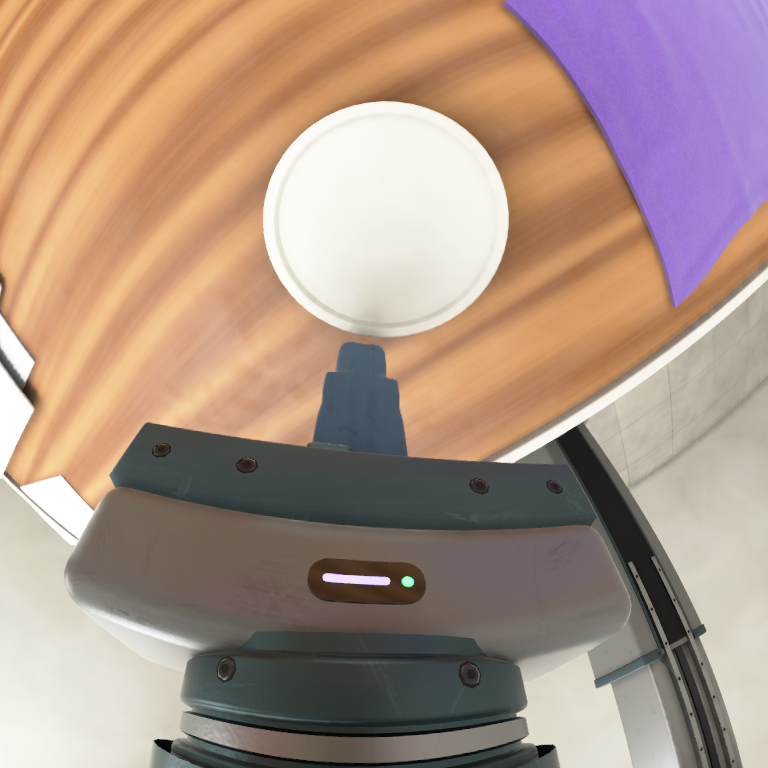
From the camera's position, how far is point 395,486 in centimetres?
7.1

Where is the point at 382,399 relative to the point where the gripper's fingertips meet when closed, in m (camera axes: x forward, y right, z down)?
(-0.043, 0.010, 0.015)

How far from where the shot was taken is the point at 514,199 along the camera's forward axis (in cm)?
16.4

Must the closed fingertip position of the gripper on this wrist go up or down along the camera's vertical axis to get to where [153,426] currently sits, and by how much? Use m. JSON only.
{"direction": "down", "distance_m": 0.020}

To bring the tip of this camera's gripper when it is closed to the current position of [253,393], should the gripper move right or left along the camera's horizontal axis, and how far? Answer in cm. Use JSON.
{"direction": "left", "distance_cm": 7.6}

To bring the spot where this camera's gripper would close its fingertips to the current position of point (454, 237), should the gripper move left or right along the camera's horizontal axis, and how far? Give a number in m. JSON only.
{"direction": "right", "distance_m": 0.041}

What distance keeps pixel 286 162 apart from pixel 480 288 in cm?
10.1

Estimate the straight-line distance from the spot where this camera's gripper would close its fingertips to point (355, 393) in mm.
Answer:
43

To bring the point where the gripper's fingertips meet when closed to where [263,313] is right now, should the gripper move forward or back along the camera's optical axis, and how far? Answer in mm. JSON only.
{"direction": "forward", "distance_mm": 31}

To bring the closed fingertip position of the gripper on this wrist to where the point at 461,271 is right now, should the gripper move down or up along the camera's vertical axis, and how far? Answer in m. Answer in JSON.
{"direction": "up", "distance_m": 0.040}

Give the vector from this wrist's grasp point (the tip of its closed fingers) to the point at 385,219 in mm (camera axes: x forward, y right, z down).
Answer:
(-28, 12, -59)

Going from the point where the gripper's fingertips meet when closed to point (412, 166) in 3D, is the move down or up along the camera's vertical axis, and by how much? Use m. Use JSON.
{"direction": "up", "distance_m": 0.078}

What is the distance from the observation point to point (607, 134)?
13.4 cm

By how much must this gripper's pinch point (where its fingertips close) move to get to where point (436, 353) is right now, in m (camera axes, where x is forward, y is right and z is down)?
(0.050, 0.043, -0.009)

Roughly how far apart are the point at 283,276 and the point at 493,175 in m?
0.10

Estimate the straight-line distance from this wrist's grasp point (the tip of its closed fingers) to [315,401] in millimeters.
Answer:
77

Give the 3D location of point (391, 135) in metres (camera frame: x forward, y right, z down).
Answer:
(0.116, 0.003, -0.100)

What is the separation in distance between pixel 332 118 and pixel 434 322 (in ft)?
0.33

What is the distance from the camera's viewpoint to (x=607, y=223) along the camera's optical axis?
168 millimetres

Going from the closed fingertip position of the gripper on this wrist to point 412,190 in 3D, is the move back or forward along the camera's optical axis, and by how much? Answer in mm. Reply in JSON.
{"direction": "back", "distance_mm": 34}
